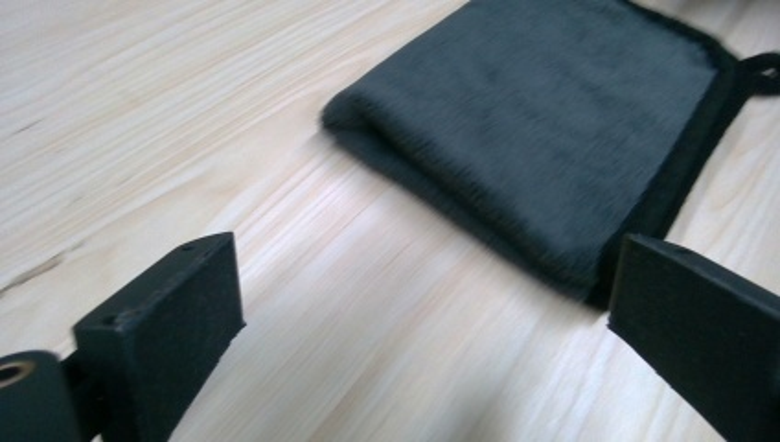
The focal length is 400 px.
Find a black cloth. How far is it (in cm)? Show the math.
Pixel: (545, 115)
Edges: (433, 30), (683, 198)
Span in the image = sqrt((683 - 433)**2 + (198 - 30)**2) = 301 px
True span ~ 15.6 cm
Depth = focal length * true span / span in the image = 400 * 15.6 / 301 = 20.7 cm
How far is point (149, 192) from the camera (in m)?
0.176
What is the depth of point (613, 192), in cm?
17.6
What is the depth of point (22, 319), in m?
0.144
